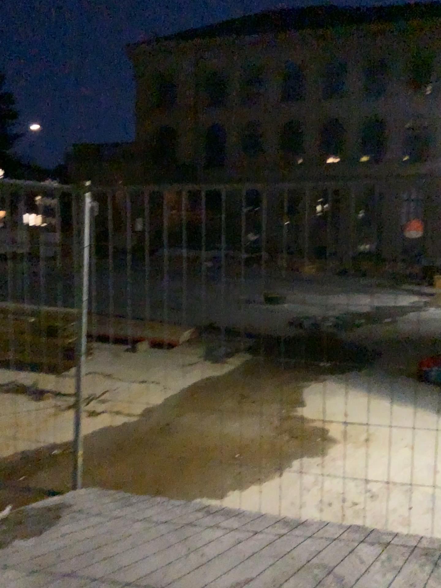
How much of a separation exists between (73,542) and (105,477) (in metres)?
1.16

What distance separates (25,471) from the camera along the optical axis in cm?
333

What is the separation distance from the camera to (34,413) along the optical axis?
4.40 meters

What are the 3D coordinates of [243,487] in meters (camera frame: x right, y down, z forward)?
(0.16, 1.34, 3.30)

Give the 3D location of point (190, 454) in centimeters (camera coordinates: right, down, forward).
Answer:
(-22, 129, 378)

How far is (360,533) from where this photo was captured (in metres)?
2.31

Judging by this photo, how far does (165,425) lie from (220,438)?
1.93 ft

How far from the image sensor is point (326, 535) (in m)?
2.29

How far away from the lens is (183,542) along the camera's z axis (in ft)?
7.30

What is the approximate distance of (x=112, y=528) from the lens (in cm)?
237

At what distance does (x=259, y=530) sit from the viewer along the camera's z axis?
234cm

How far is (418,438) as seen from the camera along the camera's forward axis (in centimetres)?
410

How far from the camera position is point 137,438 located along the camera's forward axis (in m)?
4.13

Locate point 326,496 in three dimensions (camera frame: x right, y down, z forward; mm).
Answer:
(689, 1348, 3162)
